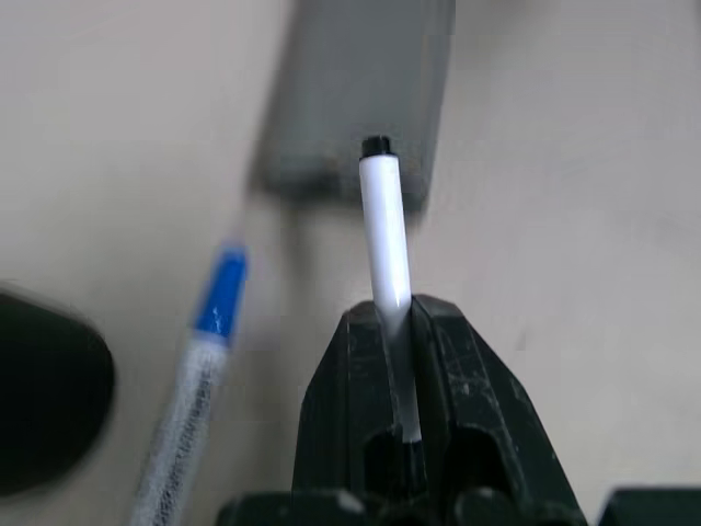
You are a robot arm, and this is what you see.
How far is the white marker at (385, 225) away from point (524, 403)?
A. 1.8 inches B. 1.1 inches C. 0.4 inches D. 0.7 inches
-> A. 1.8 inches
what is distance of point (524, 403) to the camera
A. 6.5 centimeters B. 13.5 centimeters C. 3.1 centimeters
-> A. 6.5 centimeters
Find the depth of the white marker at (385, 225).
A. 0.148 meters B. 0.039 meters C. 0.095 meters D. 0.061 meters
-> C. 0.095 meters
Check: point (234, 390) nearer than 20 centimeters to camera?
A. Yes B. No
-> A. Yes
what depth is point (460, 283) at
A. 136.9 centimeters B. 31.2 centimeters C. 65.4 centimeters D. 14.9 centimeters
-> D. 14.9 centimeters
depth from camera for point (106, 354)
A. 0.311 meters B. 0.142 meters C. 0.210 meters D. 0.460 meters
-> B. 0.142 meters
